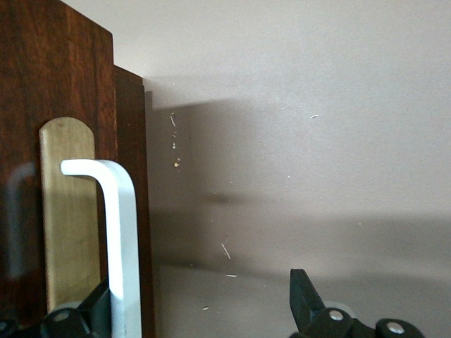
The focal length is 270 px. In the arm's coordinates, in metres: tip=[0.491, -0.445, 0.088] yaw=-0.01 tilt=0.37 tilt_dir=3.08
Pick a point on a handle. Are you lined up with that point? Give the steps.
Handle: pixel (119, 239)
Where the gripper would land: (254, 230)
Gap right in the image ≈ -0.021 m
Gap up in the image ≈ 0.036 m (measured in the arm's xy plane; from this camera angle, the point appears below the landing spot)
Image right, in the arm's axes = (cos(yaw), sin(yaw)) = (cos(-0.01), sin(-0.01)) = (1.000, -0.010)
Image up, in the arm's axes = (-sin(yaw), cos(yaw)) = (0.010, 1.000)
Move = gap right × image right + gap up × image up = -0.021 × (1.000, -0.010) + 0.036 × (0.010, 1.000) = (-0.021, 0.036) m
Goal = tip + move = (0.491, -0.445) + (-0.021, 0.036) = (0.470, -0.409) m
Length of the move = √((-0.021)² + 0.036²) = 0.042 m
Lined up (within 0.02 m)? 0.042 ≥ 0.02, so no
